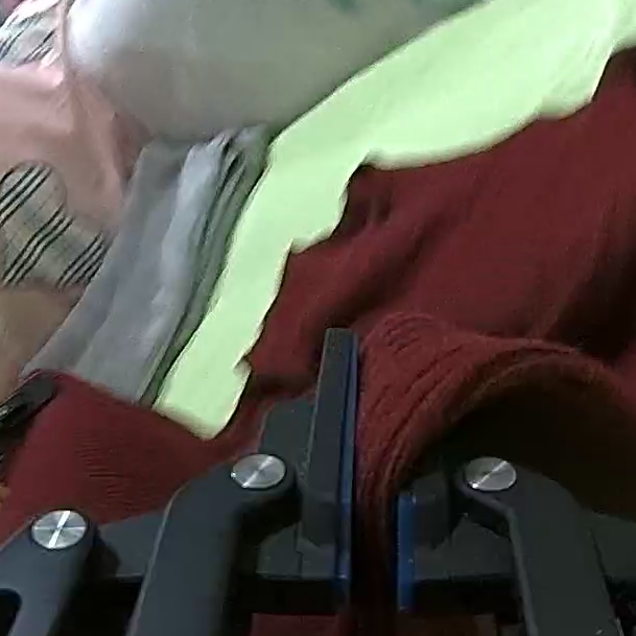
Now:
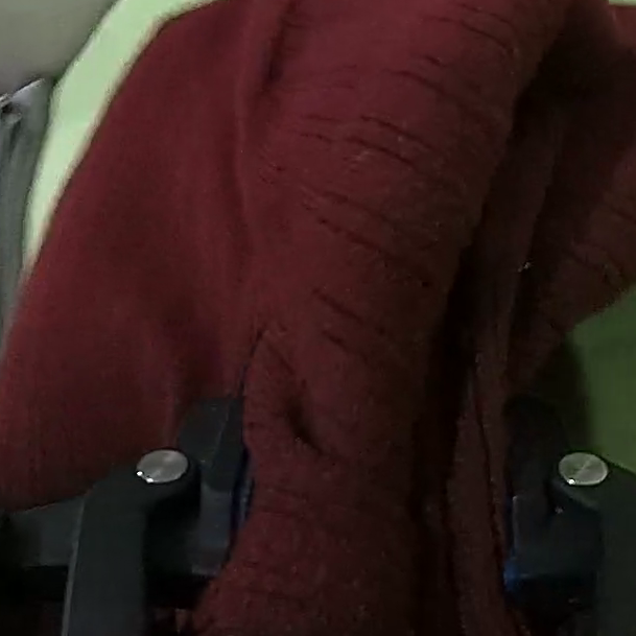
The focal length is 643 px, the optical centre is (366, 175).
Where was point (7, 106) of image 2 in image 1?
[230, 143]
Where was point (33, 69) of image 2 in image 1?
[257, 117]
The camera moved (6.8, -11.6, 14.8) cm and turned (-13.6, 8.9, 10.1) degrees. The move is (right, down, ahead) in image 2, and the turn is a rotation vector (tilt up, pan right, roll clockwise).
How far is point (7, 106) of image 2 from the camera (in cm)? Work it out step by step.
Same point in image 1: (230, 143)
Lens distortion: too large to triangulate
Depth ~ 62.2 cm
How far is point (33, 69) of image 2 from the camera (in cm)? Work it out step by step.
Same point in image 1: (257, 117)
Lens distortion: too large to triangulate
Depth ~ 65.0 cm
